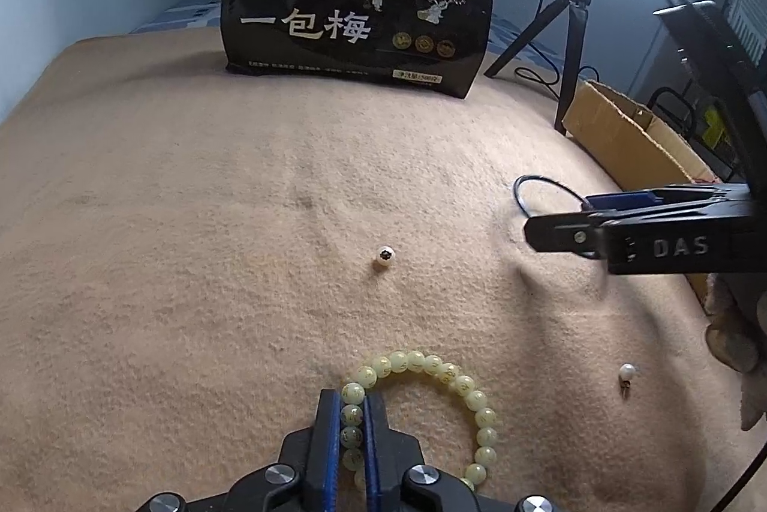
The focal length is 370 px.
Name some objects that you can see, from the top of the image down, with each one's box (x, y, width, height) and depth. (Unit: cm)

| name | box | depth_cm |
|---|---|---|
| cardboard box | [563, 82, 156, 221] | 22.6 |
| small pearl earring | [374, 246, 21, 22] | 16.3 |
| small pearl earring | [618, 363, 21, 36] | 14.4 |

